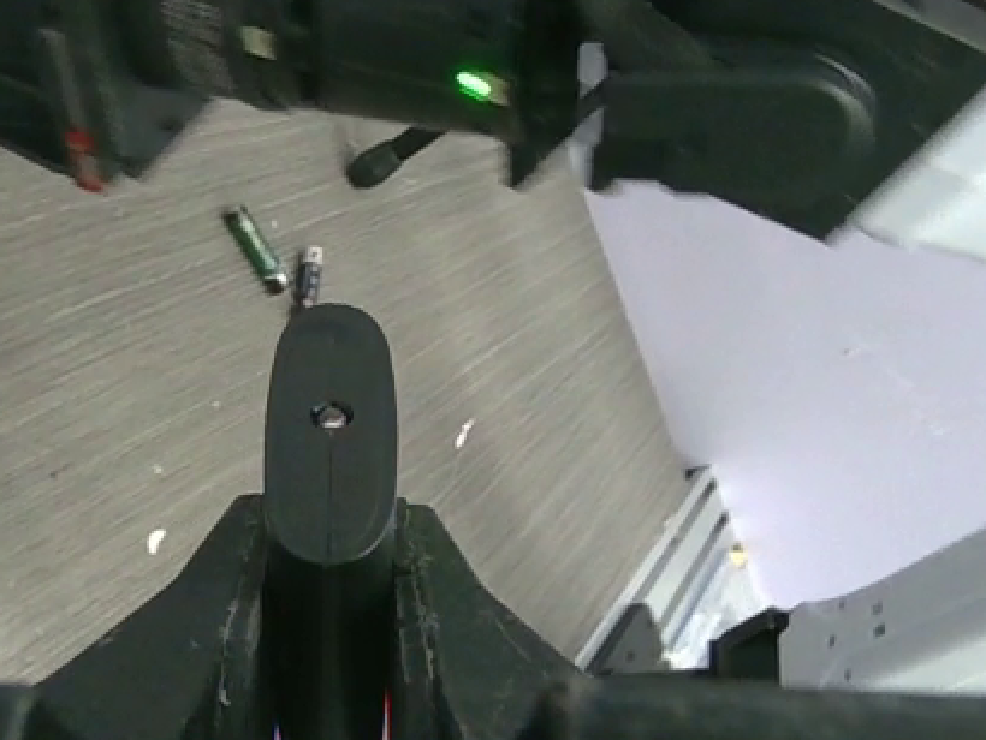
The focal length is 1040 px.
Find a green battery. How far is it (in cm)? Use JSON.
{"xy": [241, 219], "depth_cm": 45.9}
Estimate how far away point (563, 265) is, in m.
0.728
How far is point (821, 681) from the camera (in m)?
0.473
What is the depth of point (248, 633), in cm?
9.4
